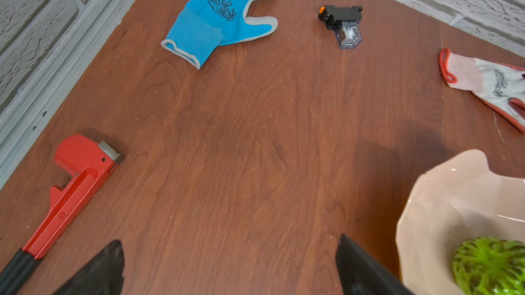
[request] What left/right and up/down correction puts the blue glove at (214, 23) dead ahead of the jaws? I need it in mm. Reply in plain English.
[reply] The sideways and vertical offset from the gripper's axis to the blue glove at (214, 23) is 27mm left and 62mm up.
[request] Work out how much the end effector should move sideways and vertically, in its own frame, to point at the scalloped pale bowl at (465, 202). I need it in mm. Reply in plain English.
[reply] To line the gripper up with the scalloped pale bowl at (465, 202) in its own frame, it should move 308mm right and 131mm down.
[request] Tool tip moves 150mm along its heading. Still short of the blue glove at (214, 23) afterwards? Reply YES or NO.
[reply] YES
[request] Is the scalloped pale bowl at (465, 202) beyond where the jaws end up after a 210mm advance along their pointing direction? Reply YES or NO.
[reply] NO
